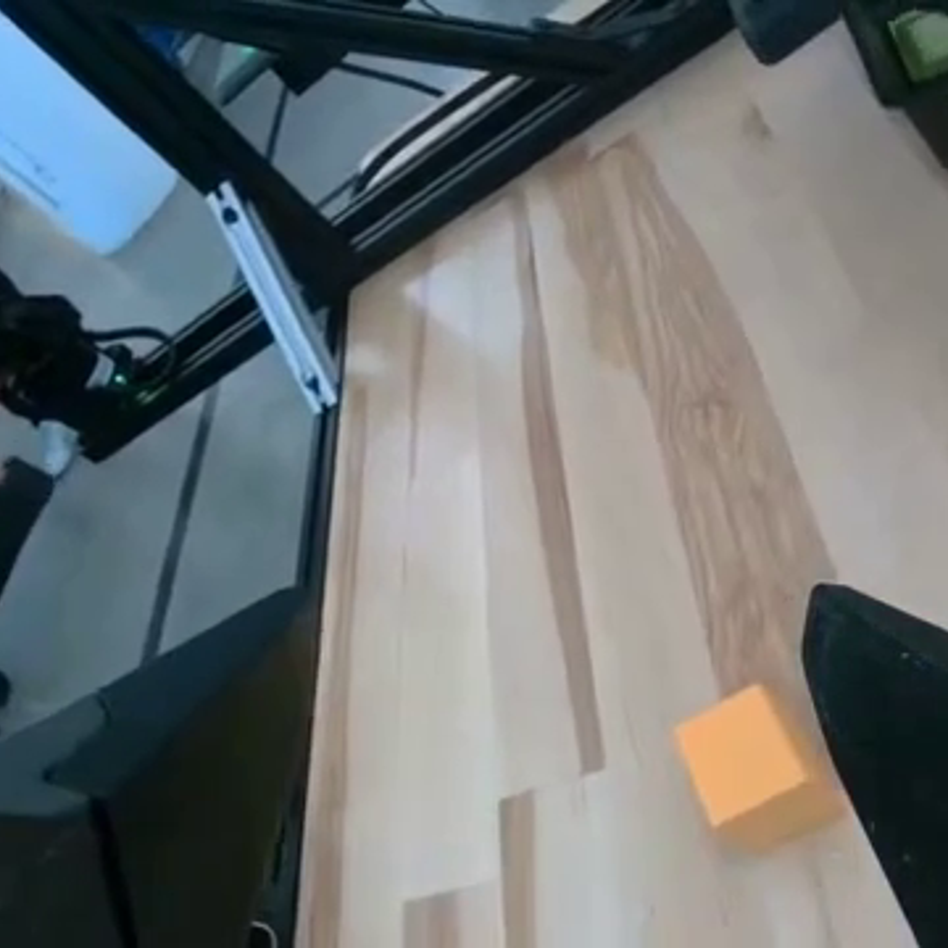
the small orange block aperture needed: 31 mm
